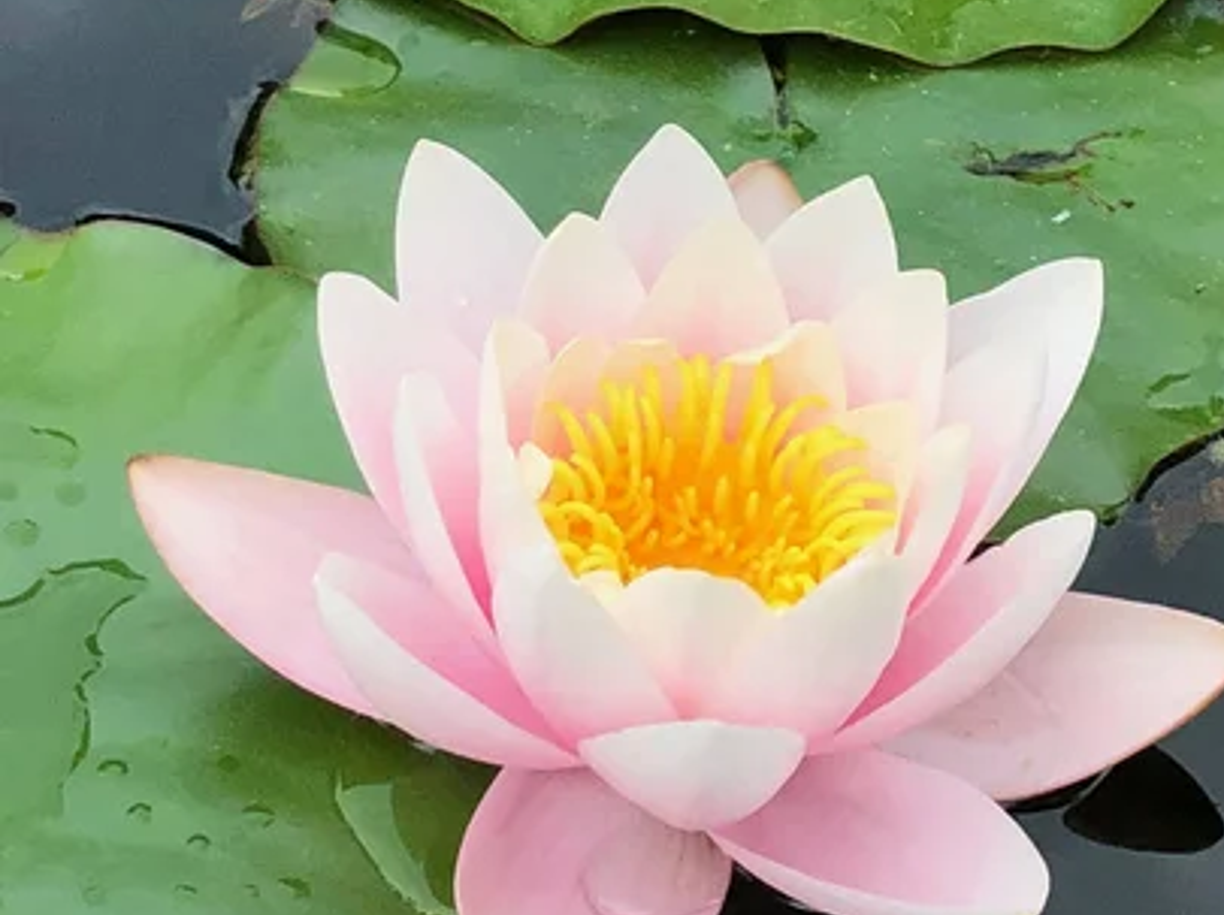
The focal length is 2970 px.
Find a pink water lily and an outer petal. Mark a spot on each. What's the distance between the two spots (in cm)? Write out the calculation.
Pink water lily: at (696, 563), depth ≈ 32.3 cm
Outer petal: at (1083, 696), depth ≈ 32.9 cm
Gap across the image ≈ 4.6 cm
Depth gap = 32.9 - 32.3 = 0.6 cm
Distance = √(gap across the image² + depth gap²) = √(4.6² + 0.6²) = 4.6 cm
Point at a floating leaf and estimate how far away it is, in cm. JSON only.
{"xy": [911, 137], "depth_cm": 40.7}
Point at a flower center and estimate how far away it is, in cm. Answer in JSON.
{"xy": [711, 481], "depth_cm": 32.6}
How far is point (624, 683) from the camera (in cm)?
30.1
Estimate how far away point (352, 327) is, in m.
0.323
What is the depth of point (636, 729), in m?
0.295
